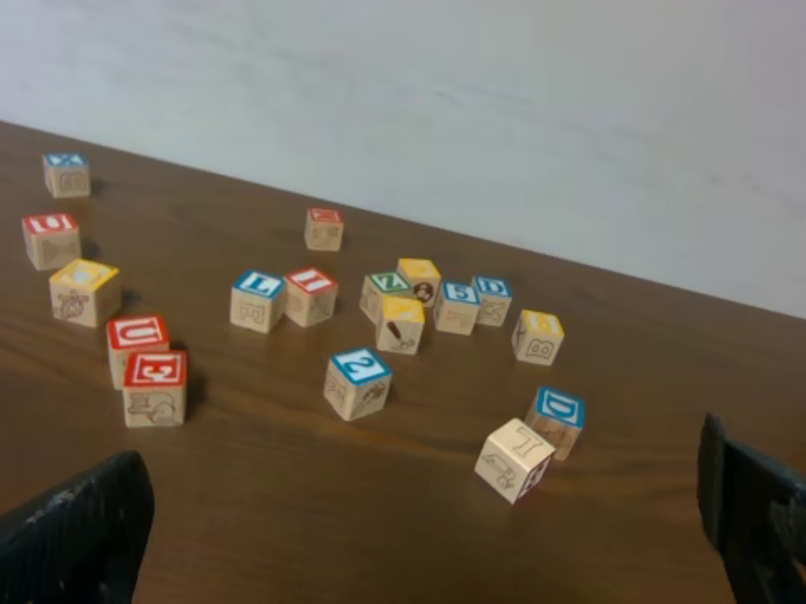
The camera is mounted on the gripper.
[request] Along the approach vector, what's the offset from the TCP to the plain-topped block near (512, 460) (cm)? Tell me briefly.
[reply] Looks like 16.9 centimeters.
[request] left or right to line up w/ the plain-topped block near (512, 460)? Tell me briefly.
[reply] Right, as far as I can tell.
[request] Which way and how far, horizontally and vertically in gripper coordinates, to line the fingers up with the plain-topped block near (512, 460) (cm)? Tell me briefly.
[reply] The gripper should go 5.1 centimeters right and 13.7 centimeters down.
